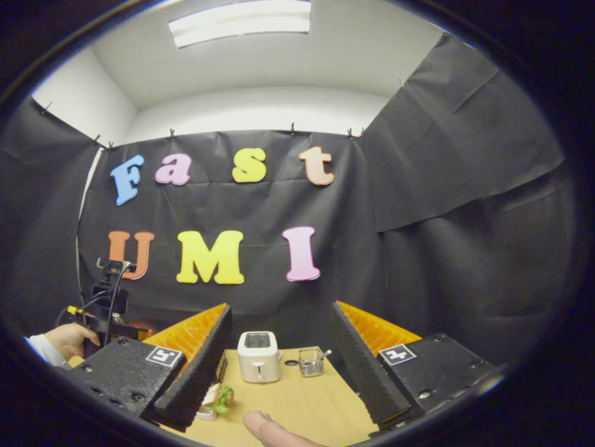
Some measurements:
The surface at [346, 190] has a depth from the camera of 1120 millimeters.
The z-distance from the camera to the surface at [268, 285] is 929 millimeters.
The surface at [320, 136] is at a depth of 1216 millimeters.
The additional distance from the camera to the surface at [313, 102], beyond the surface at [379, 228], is 615 millimeters.
